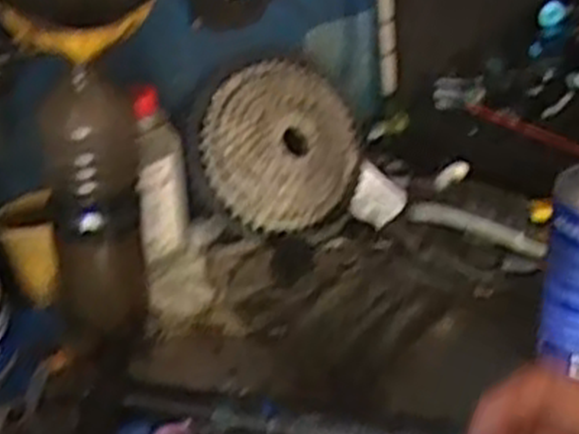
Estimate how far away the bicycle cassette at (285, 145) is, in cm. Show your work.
Endpoints: (274, 53), (274, 236)
Real size ≈ 18.2 cm
Size in the image = 236 - 53 = 183 px
Focal length ≈ 900 px
Distance = focal length * real size / size in the image = 900 * 18.2 / 183 = 89.5 cm
